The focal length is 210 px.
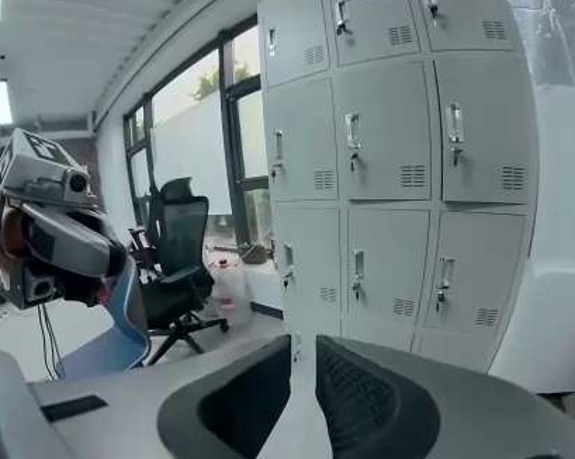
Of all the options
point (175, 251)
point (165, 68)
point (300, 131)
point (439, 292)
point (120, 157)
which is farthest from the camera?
point (120, 157)

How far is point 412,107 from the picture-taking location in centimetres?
51.0

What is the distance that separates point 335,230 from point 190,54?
2.649m

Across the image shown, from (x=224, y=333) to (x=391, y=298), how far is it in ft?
4.216

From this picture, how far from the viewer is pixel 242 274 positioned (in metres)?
1.641

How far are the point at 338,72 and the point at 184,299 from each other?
50.23 inches

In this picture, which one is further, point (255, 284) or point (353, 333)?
point (255, 284)

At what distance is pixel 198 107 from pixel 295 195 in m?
1.963

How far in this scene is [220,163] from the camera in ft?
6.529

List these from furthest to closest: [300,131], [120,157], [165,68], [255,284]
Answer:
[120,157] > [165,68] > [255,284] > [300,131]

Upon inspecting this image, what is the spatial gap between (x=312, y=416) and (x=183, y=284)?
37.69 inches

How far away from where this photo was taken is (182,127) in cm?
223.2

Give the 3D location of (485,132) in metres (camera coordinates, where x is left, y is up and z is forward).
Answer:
(-0.529, 0.271, 0.411)

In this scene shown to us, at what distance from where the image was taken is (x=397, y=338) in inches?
27.27

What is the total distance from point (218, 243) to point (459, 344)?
2232mm

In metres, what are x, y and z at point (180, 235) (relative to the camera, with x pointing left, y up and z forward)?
(0.739, -0.035, 1.393)

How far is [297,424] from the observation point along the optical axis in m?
0.769

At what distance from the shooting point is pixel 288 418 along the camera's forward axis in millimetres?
803

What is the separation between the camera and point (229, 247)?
7.104 ft

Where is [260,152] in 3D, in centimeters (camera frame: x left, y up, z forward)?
(23.3, 66.7, 177.6)

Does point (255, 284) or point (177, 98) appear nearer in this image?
point (255, 284)

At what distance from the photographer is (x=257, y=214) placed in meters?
1.956
